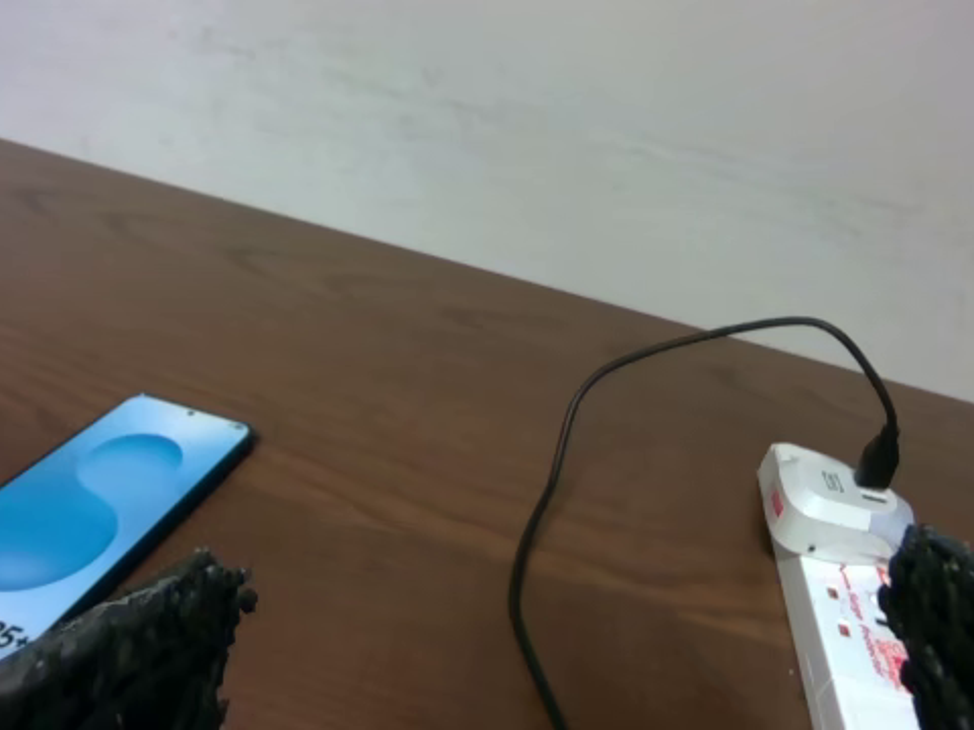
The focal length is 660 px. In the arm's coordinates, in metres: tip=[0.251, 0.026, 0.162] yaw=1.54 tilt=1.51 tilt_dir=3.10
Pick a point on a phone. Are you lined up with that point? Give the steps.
Phone: at (41, 548)
Where the gripper would land, going straight down: below the picture
Gap right in the picture: about -0.178 m
Gap up in the picture: about 0.134 m
Picture right, in the arm's axes = (cos(yaw), sin(yaw)) = (cos(1.54), sin(1.54)) = (0.031, 1.000)
Picture up, in the arm's axes = (-sin(yaw), cos(yaw)) = (-1.000, 0.031)
Move = gap right * picture right + gap up * picture up = -0.178 * (0.031, 1.000) + 0.134 * (-1.000, 0.031) = (-0.140, -0.174) m
Goal = tip + move = (0.251, 0.026) + (-0.140, -0.174) = (0.111, -0.148) m
Length of the move = sqrt((-0.140)^2 + (-0.174)^2) = 0.223 m
Lined up (within 0.02 m)? 0.223 >= 0.02, so no
